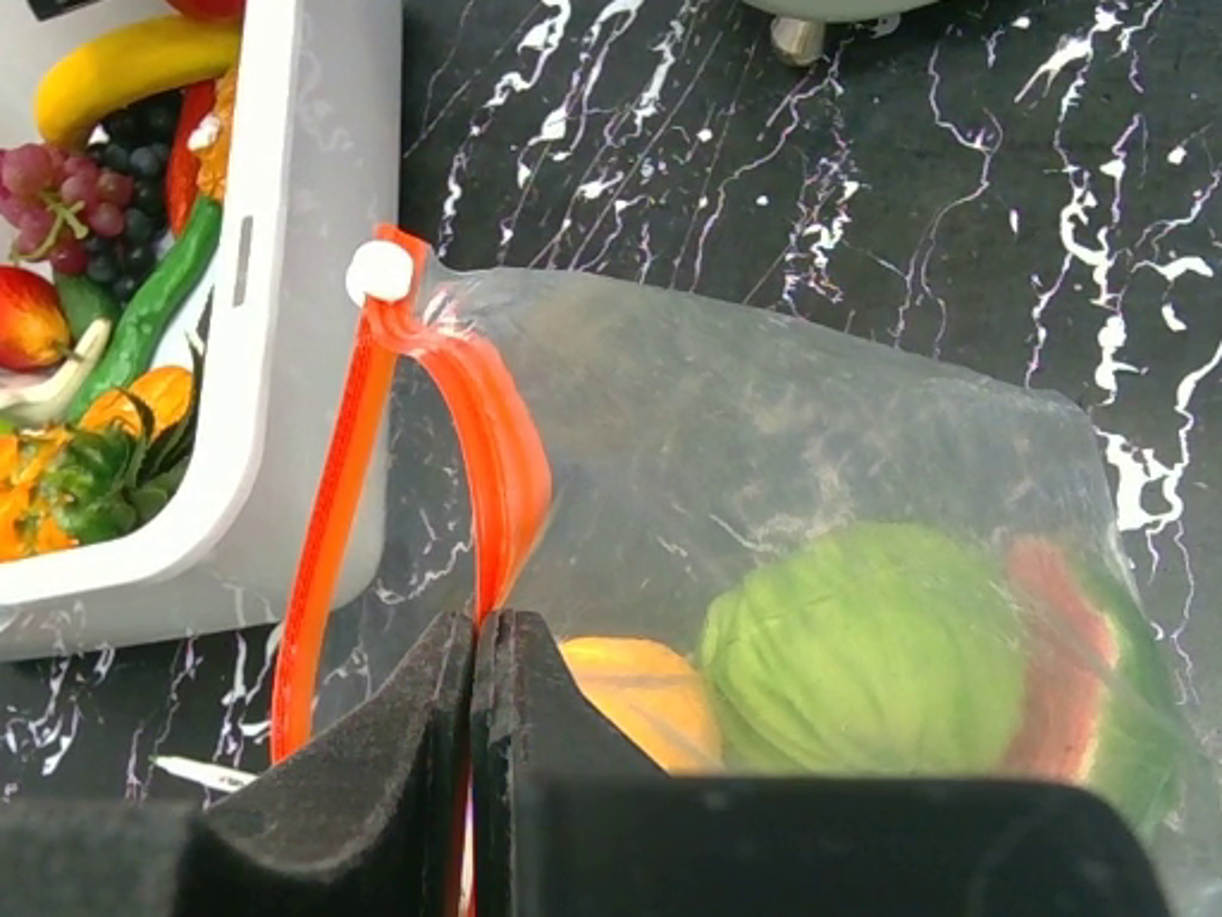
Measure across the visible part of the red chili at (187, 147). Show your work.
Physical span ≈ 8.5 cm
Edges: (172, 231), (200, 81)
Span in pixels = √((200 − 172)² + (231 − 81)²) = 153 px
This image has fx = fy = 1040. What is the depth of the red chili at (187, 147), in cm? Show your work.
Depth = focal length × physical span / span in pixels = 1040 × 8.5 / 153 = 57.8 cm
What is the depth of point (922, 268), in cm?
40.7
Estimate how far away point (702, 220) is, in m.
0.456
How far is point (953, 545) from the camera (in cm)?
35.4
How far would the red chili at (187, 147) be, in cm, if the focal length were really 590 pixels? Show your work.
Depth = focal length × physical span / span in pixels = 590 × 8.5 / 153 = 32.8 cm
